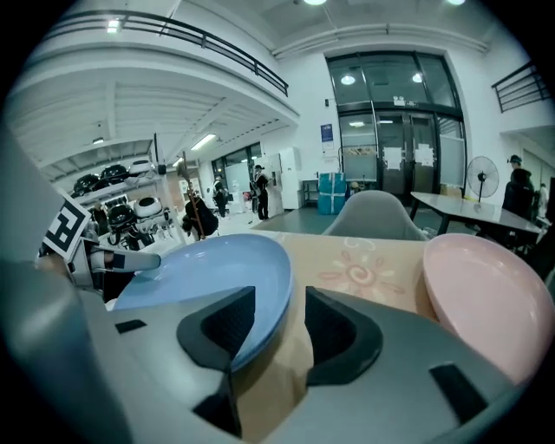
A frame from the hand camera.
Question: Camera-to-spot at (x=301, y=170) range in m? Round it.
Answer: About 3.41 m.

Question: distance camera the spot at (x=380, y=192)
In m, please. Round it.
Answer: Close to 0.53 m.

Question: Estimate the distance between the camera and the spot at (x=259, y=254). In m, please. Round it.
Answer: Roughly 0.22 m.

